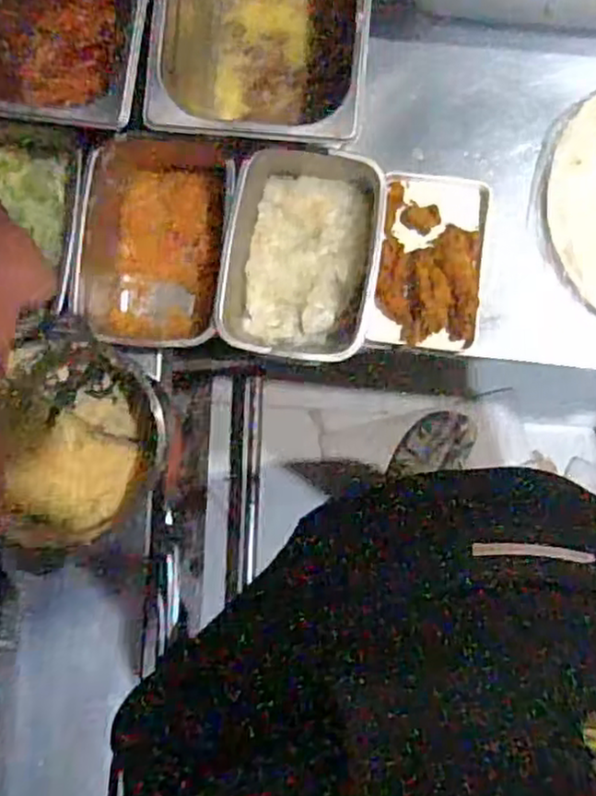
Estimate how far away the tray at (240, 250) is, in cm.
63.6
